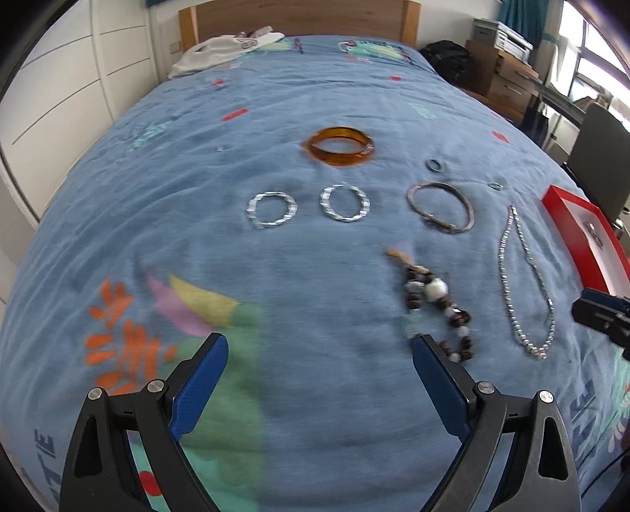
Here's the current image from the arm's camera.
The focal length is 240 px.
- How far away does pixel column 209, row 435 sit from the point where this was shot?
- 4.3 in
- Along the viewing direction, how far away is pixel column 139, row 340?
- 5.4 in
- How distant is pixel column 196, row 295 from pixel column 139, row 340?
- 2.3 in
